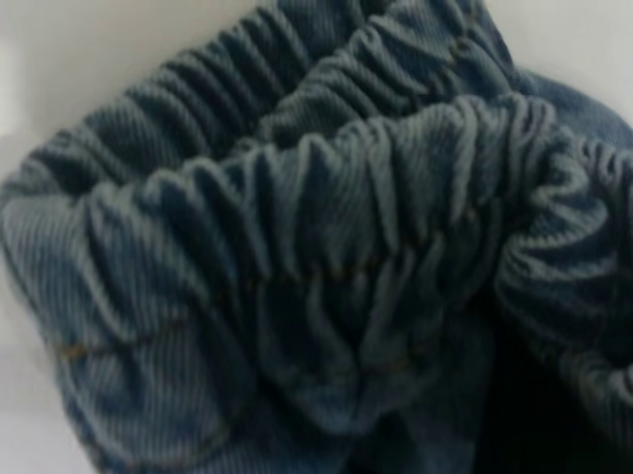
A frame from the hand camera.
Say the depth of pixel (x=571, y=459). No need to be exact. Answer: ~85 millimeters.
